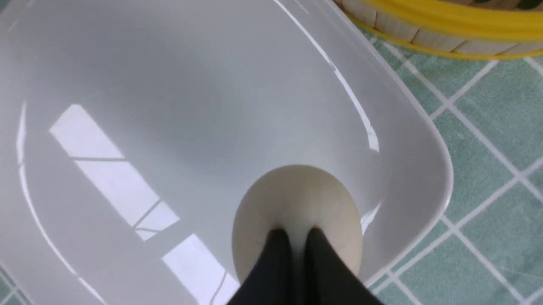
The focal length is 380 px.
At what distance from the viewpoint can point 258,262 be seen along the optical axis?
9.4cm

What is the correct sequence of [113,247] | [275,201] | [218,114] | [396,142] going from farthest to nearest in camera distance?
[113,247], [218,114], [396,142], [275,201]

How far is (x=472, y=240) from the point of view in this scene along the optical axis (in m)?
0.193

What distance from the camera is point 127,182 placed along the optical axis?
0.230 meters

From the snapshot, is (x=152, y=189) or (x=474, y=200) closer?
(x=474, y=200)

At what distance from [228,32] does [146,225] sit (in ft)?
0.399

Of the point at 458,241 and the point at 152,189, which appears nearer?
the point at 458,241

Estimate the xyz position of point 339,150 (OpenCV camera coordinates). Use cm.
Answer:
(3.0, -0.5, 19.5)

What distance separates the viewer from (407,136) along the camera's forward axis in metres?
0.177

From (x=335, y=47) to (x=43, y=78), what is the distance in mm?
178

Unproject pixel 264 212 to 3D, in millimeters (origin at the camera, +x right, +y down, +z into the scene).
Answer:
(-5, 16, 117)

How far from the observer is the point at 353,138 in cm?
19.2

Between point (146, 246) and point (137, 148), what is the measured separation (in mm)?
58

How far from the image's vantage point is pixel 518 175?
18.6 centimetres

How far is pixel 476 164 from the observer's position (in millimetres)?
190

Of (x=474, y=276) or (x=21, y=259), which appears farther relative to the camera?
(x=21, y=259)

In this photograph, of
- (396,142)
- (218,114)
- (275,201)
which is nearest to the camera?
(275,201)

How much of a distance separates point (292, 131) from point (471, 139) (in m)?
0.088

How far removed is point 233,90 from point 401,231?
112 millimetres

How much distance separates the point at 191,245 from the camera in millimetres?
223

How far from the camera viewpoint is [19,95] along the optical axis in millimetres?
241

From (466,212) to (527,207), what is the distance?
27 mm

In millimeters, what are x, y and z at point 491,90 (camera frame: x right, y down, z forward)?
(102, -33, 187)
